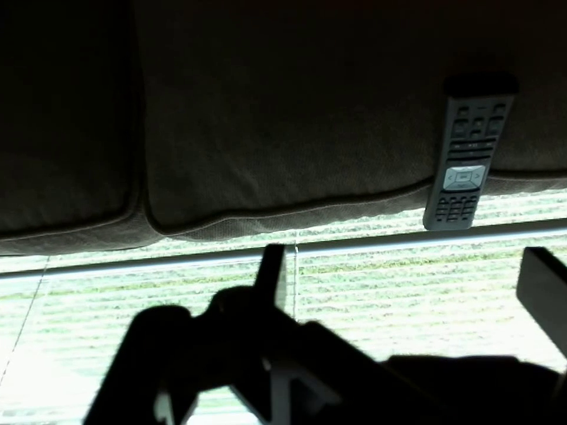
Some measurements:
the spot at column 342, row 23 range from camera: 0.369 m
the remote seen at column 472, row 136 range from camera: 0.327 m
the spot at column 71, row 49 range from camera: 0.487 m
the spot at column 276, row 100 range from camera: 0.393 m
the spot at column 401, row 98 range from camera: 0.360 m
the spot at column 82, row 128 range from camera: 0.473 m
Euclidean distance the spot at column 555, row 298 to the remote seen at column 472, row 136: 0.226 m
